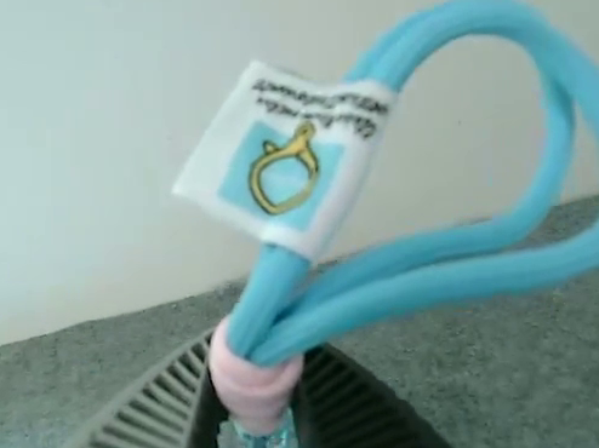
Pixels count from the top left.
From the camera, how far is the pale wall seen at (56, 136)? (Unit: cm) roughly 43.1 cm
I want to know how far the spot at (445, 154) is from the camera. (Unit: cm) roughly 52.7 cm
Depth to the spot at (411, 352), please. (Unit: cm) roughly 45.9 cm
